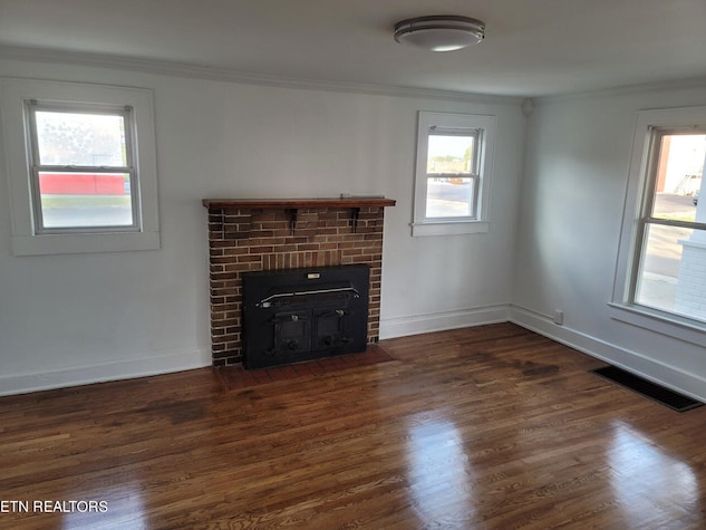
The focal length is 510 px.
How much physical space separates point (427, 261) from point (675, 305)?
2088mm

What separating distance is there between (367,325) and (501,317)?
5.72ft

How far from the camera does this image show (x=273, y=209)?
407 cm

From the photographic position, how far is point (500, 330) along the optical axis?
5233 millimetres

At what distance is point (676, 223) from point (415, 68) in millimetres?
2326

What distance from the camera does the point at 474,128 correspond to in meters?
4.95

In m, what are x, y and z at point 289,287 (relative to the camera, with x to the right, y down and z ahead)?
(-0.52, 0.18, 4.13)

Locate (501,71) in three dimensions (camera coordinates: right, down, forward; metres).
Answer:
(1.03, -1.34, 3.52)

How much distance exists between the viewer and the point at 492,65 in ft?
10.8

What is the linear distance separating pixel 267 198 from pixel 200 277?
0.83 m

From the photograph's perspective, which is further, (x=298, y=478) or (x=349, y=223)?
(x=349, y=223)

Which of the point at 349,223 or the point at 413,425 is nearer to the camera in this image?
the point at 413,425

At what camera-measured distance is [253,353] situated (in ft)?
13.4

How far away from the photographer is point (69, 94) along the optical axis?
3.41 meters

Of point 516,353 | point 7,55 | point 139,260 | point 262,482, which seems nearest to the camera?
point 262,482

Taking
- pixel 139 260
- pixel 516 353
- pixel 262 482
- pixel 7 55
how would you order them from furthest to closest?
pixel 516 353 → pixel 139 260 → pixel 7 55 → pixel 262 482

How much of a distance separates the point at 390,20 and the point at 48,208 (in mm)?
2713

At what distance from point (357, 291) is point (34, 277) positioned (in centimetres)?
243

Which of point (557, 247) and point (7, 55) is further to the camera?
point (557, 247)

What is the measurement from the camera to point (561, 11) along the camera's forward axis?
2093 millimetres

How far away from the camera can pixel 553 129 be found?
4865mm

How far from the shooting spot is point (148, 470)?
9.06ft

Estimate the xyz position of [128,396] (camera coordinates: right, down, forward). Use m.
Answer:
(-1.59, 0.93, 3.60)
